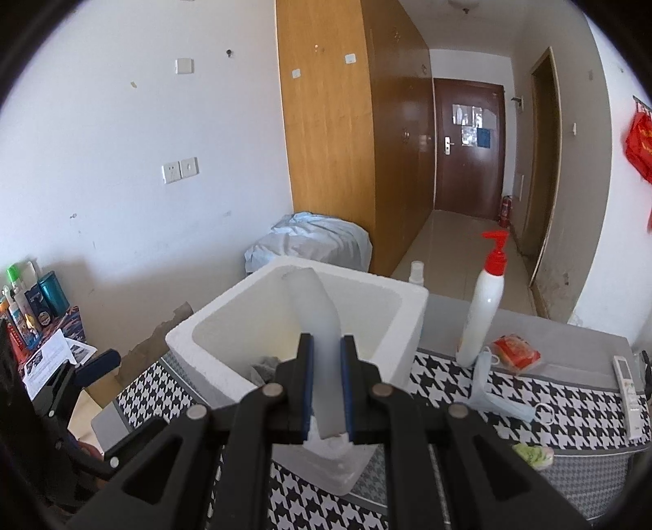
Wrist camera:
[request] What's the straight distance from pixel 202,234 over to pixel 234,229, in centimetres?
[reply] 20.7cm.
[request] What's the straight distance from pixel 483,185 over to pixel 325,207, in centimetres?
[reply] 275.4cm.
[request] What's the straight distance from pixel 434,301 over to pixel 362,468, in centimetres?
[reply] 34.3cm.
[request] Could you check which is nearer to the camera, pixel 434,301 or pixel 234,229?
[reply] Pixel 434,301.
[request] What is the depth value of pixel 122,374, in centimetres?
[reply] 80.6cm.
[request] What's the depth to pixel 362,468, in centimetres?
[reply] 19.2cm.
